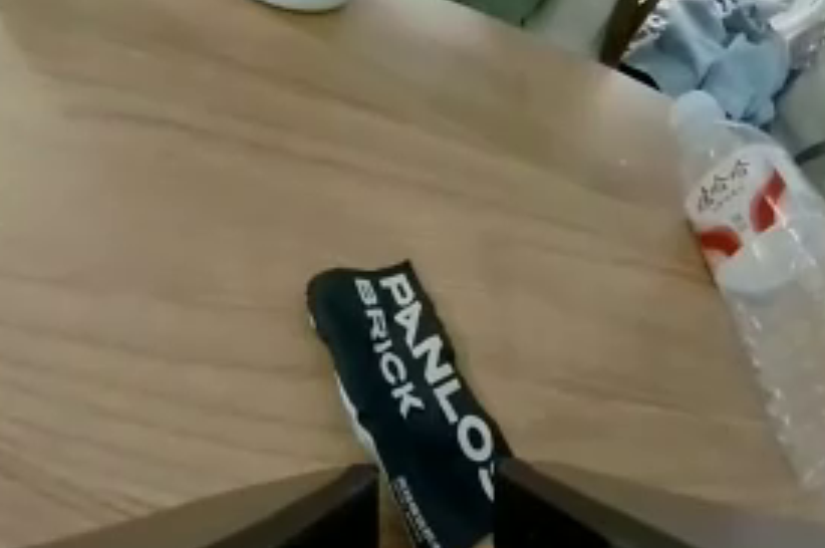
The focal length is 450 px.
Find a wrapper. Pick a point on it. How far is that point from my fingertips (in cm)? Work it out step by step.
Where the fingertips would meet: pixel (461, 459), depth ≈ 11.0 cm
Wrapper: pixel (410, 404), depth ≈ 12.3 cm
Forward = object depth - fingertip depth = 12.3 - 11.0 = 1.3 cm
Right of the fingertips ≈ -1.3 cm
Down from the fingertips ≈ -1.0 cm
Total distance = sqrt(forward^2 + right^2 + down^2) = sqrt(1.3^2 + (-1.3)^2 + (-1.0)^2) = 2.1 cm
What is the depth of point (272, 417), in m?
0.113
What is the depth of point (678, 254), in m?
0.219
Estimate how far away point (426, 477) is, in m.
0.112
